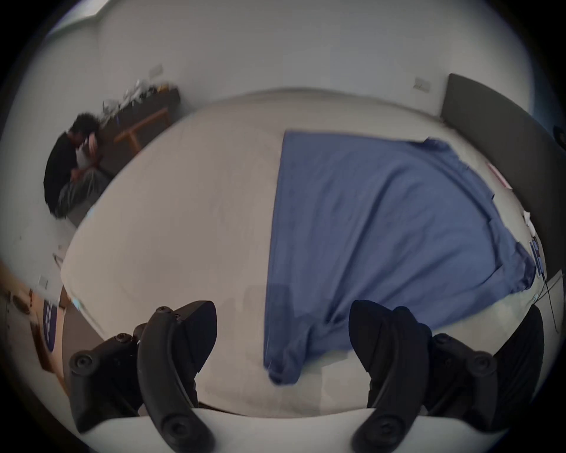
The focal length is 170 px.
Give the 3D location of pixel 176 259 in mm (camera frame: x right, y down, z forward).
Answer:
(-154, 47, 208)

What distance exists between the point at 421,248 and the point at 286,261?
7.75 inches

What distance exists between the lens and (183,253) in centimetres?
21.4

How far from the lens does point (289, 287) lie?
0.586 ft

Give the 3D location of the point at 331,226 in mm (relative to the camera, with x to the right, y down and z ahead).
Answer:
(66, -1, 223)

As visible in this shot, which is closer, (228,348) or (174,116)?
(228,348)

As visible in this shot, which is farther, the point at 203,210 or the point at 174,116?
the point at 174,116

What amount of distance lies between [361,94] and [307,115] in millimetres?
864

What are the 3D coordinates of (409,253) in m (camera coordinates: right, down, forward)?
(0.174, 0.036, 0.187)

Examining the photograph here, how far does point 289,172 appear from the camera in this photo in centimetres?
30.5

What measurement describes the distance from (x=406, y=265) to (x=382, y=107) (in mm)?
1007

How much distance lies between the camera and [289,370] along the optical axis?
0.121 meters

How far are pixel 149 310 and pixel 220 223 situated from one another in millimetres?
169

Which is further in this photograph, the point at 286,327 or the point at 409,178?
the point at 409,178

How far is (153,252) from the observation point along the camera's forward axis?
0.218 metres

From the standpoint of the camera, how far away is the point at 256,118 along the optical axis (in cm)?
54.4

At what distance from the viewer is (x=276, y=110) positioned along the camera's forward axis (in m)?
0.600

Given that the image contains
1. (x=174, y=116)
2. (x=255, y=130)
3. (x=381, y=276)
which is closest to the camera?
(x=381, y=276)

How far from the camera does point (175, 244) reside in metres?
0.225

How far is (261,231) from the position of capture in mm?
228

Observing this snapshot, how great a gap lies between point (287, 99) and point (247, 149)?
64.2 cm

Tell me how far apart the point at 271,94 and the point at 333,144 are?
2.896ft

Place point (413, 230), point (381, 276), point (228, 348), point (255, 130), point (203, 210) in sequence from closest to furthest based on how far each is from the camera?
point (228, 348)
point (381, 276)
point (413, 230)
point (203, 210)
point (255, 130)
